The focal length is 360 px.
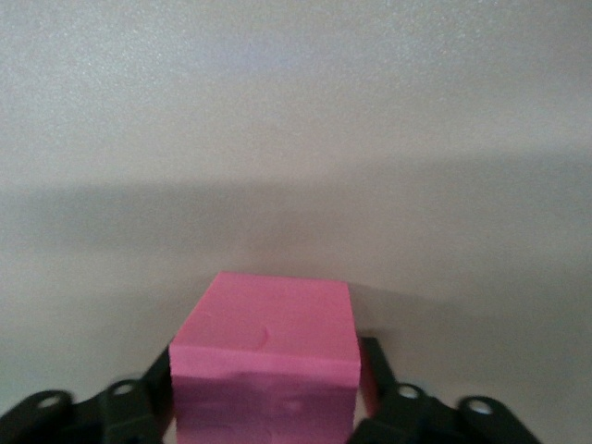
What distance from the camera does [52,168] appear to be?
153mm

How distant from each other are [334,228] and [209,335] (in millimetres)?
66

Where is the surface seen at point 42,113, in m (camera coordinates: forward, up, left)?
(0.146, 0.046, 0.106)

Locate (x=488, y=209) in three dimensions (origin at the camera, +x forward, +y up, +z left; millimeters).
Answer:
(144, 7, -77)

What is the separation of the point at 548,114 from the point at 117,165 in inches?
6.73

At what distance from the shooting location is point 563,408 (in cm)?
17.0

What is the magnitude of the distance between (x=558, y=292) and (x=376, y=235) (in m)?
0.083

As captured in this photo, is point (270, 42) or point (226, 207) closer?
point (270, 42)

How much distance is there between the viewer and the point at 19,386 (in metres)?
0.191

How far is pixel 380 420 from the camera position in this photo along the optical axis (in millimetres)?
91

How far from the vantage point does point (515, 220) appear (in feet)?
0.475

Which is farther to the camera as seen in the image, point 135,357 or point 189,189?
point 135,357

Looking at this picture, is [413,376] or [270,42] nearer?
[270,42]

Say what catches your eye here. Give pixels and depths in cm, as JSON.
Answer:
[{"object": "reddish block", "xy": [264, 361], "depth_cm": 10.8}]

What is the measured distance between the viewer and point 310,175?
0.475 feet

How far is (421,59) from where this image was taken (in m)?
0.130

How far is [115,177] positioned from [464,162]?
14.4 cm

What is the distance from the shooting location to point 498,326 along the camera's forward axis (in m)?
0.159
